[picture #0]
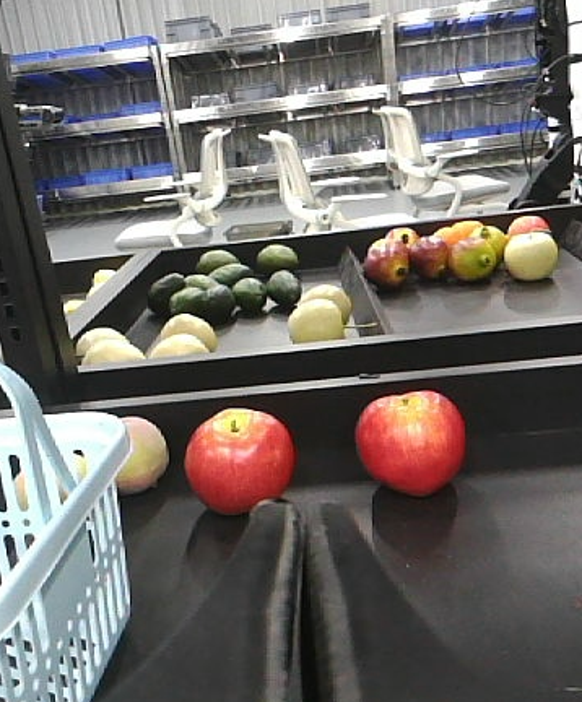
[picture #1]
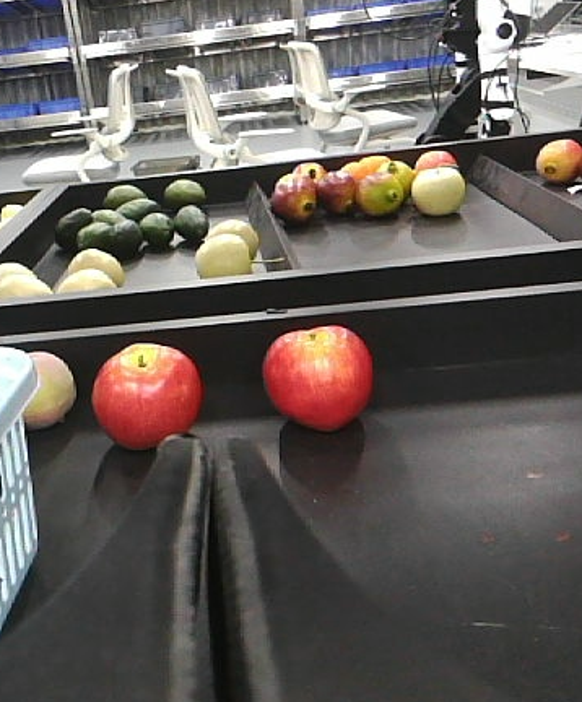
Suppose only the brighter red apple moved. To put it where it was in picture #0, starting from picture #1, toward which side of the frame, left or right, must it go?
Right.
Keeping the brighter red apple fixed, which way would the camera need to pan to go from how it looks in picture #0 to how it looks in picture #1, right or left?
Right.
